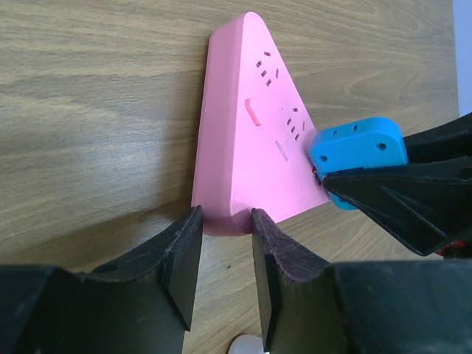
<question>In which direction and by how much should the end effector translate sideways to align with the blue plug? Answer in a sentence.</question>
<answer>The off-center distance of the blue plug from the gripper centerline is 8.3 cm to the right.</answer>
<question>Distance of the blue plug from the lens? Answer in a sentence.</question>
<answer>From the lens, the blue plug is about 16.8 cm away.</answer>
